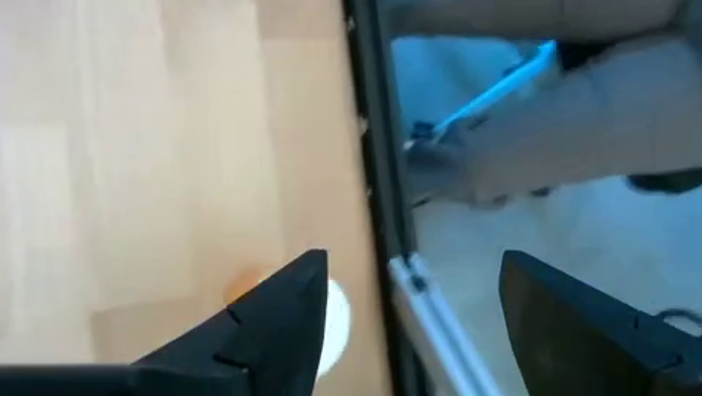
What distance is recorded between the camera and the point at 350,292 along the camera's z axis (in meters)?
0.266

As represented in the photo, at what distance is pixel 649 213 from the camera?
4.638 ft

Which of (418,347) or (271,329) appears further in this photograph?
(418,347)

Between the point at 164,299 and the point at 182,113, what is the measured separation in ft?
0.297

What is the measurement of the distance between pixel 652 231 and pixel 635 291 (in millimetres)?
191

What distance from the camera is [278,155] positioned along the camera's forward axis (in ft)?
0.841

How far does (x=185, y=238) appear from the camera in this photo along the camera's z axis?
23.7 cm

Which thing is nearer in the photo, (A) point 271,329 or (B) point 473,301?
(A) point 271,329

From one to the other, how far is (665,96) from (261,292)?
64.0cm

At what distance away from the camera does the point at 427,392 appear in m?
0.275

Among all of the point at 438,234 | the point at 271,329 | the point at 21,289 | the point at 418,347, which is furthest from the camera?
the point at 438,234

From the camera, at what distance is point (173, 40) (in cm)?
24.1

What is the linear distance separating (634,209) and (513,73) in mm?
584

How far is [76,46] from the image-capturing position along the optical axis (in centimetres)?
22.6

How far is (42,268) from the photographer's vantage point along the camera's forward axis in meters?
0.217

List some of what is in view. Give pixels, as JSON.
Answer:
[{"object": "orange fleck", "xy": [243, 285]}]

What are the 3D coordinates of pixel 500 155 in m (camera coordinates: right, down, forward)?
(0.215, -0.061, 0.682)

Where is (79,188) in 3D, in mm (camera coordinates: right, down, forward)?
(-124, -4, 224)
